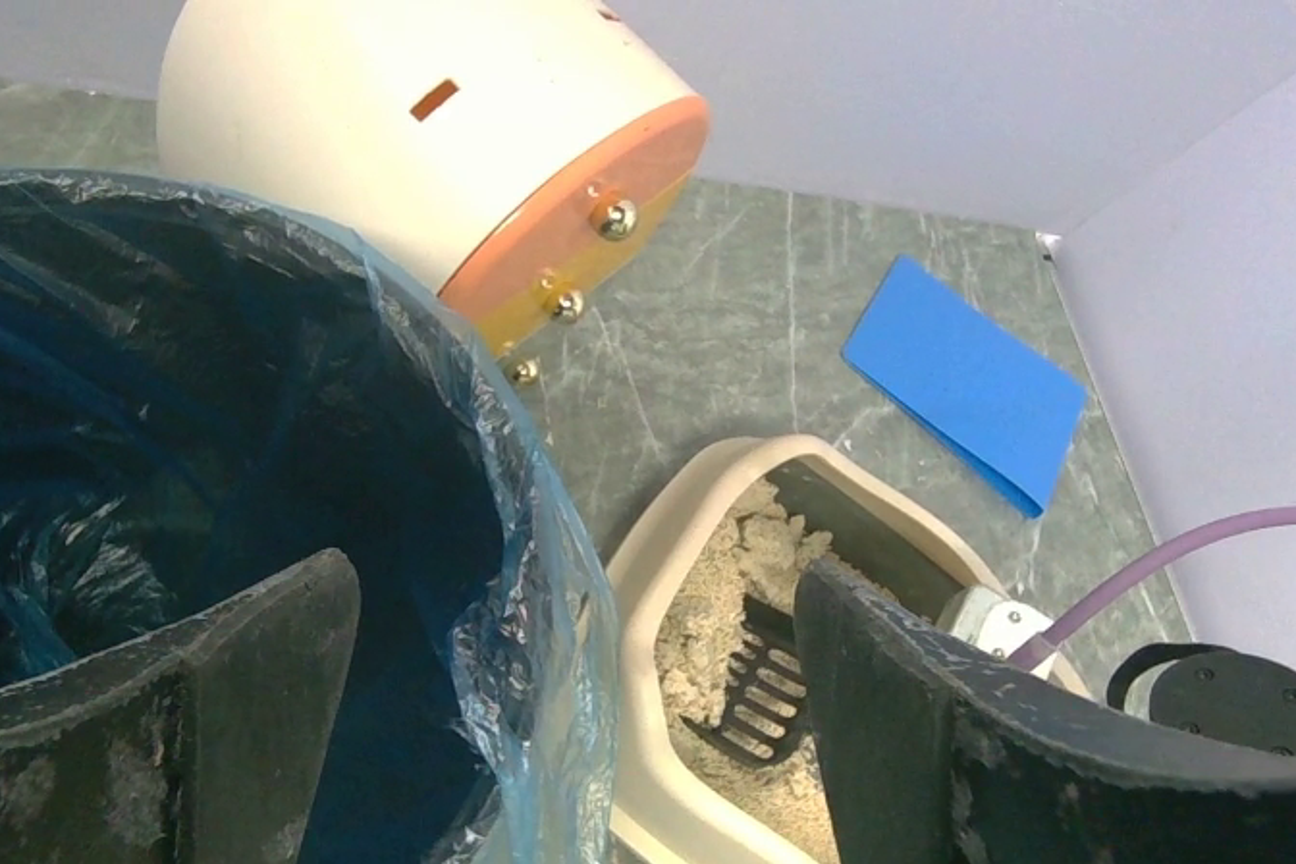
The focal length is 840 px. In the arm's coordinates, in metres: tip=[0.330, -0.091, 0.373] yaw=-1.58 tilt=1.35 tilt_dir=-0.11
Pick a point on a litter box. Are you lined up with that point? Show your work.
Litter box: at (726, 859)
Spot straight below the gripper: (452, 667)
Gap right in the picture ≈ 0.192 m
Gap up in the picture ≈ -0.047 m
Picture right, in the arm's axes = (cos(yaw), sin(yaw)) = (cos(-1.58), sin(-1.58)) = (-0.009, -1.000)
Picture up, in the arm's axes = (-sin(yaw), cos(yaw)) = (1.000, -0.009)
Move = gap right × picture right + gap up × picture up = 0.192 × (-0.009, -1.000) + (-0.047) × (1.000, -0.009) = (-0.049, -0.192) m
Target = tip + move = (0.330, -0.091) + (-0.049, -0.192) = (0.281, -0.283) m
Length of the move = √((-0.049)² + (-0.192)²) = 0.198 m
Lined up (within 0.02 m)? 0.198 ≥ 0.02, so no
